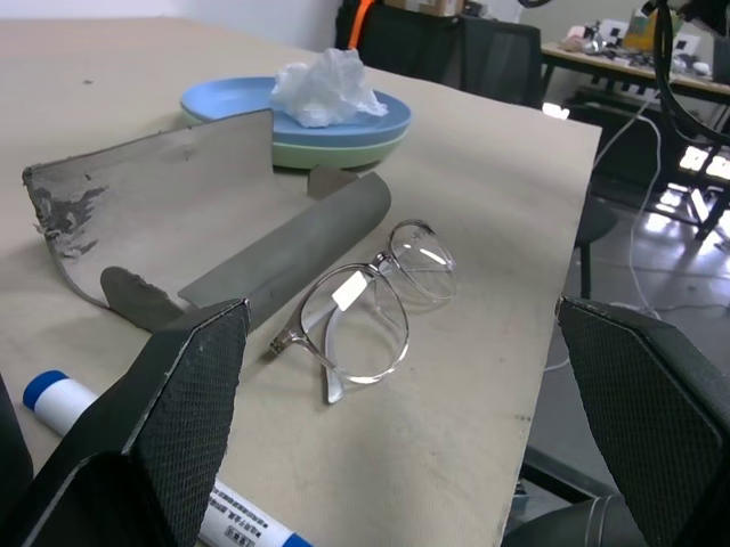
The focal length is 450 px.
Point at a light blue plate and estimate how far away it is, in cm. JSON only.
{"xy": [209, 101], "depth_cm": 37.9}
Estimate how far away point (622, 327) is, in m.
0.078
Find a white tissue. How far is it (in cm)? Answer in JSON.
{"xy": [323, 94], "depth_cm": 36.3}
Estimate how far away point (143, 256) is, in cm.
20.9
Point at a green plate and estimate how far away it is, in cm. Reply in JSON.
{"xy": [292, 156], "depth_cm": 31.0}
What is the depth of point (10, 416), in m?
0.116
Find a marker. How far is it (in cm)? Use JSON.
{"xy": [57, 398], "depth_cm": 13.2}
